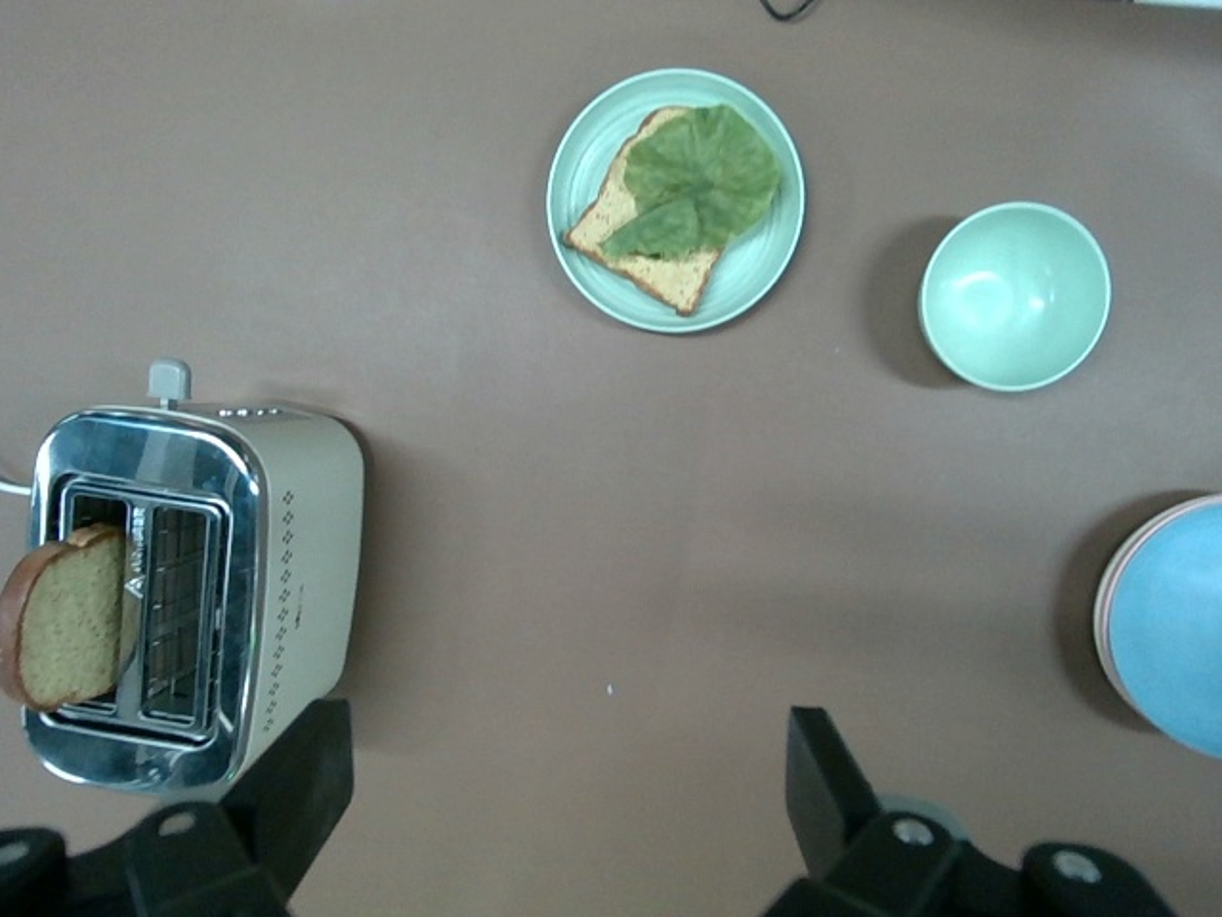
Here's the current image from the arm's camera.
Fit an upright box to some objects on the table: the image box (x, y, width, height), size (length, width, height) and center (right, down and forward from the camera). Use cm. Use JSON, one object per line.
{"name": "mint green bowl", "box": [920, 203, 191, 189], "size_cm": [13.3, 13.0, 4.3], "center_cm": [30.4, -12.1, 56.3]}
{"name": "mint green plate", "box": [546, 69, 260, 265], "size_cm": [19.8, 19.8, 1.6], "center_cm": [5.0, -20.2, 58.6]}

